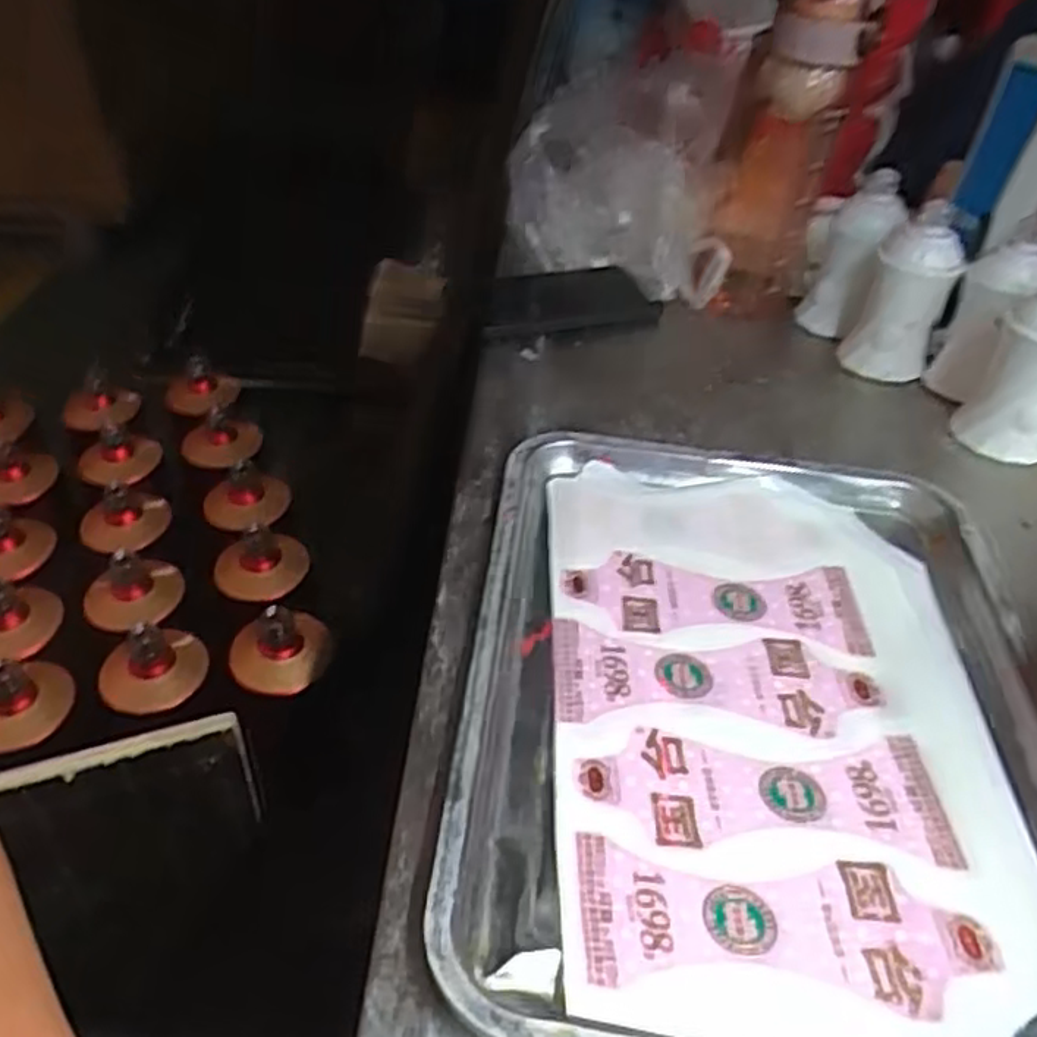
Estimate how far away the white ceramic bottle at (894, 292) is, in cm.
62.0
